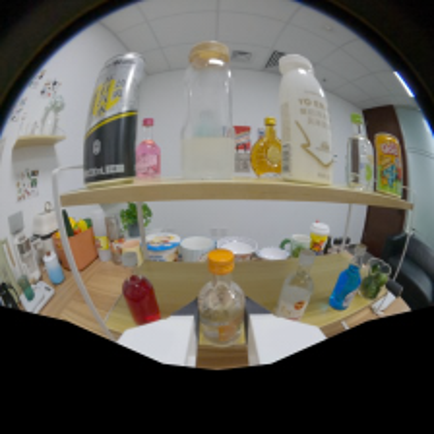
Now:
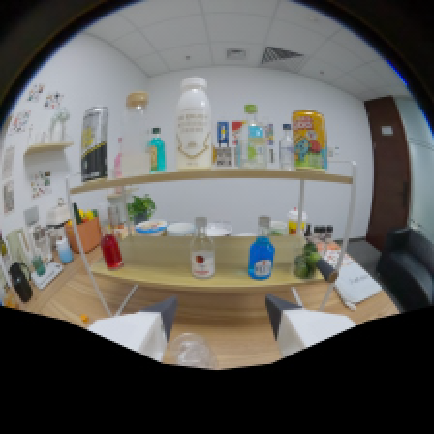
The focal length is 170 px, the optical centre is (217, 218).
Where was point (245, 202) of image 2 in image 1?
[243, 209]
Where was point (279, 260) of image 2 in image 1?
hidden
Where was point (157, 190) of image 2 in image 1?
hidden
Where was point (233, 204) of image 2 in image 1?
[231, 211]
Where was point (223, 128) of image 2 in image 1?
hidden
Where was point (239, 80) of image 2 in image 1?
[241, 83]
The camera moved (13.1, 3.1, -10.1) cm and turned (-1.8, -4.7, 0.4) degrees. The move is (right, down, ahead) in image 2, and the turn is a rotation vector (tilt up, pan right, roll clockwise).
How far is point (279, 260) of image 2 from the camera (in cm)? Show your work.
In image 1: hidden, so can't triangulate
Estimated depth ≈ 30.6 cm
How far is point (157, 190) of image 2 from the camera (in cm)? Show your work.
In image 1: hidden, so can't triangulate
Estimated depth ≈ 208.7 cm
